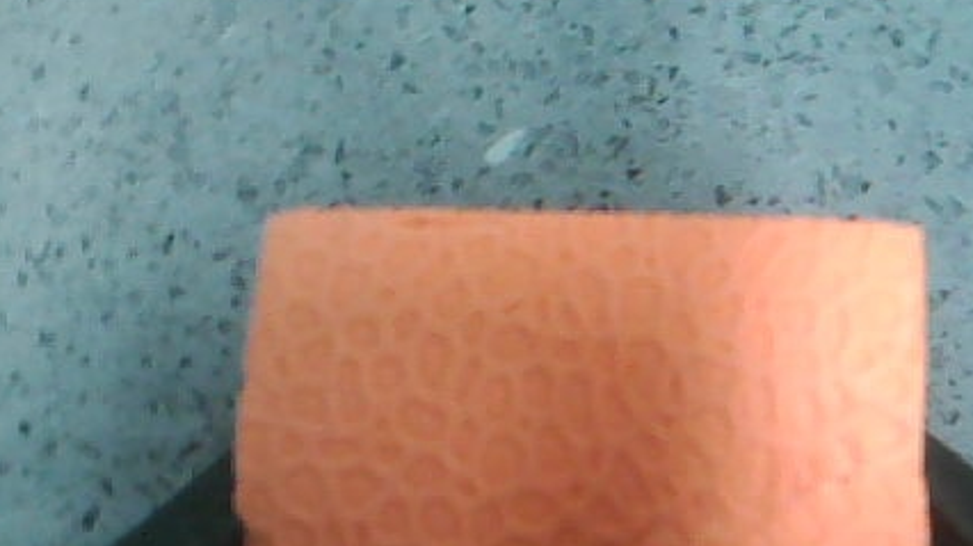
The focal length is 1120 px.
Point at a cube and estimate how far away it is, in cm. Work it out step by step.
Position in the image: (579, 526)
Opposite edges: (243, 526), (930, 526)
Size in the image = 930 − 243 = 687 px
Actual size ≈ 5.6 cm
Depth = focal length × actual size / size in the image = 1120 × 5.6 / 687 = 9.1 cm
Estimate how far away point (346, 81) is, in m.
0.173
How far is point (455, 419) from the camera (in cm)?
9.3
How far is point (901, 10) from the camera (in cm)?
16.6
